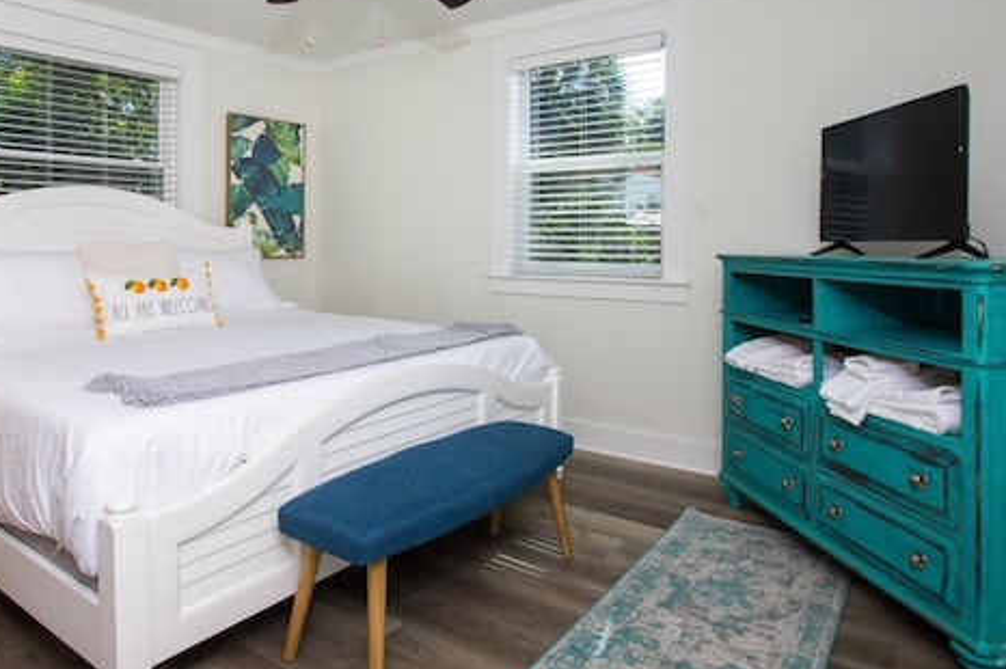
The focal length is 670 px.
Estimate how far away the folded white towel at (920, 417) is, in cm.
173.9
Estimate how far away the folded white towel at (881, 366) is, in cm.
199.7
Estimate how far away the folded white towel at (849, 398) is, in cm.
201.4
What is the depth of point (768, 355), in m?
2.572
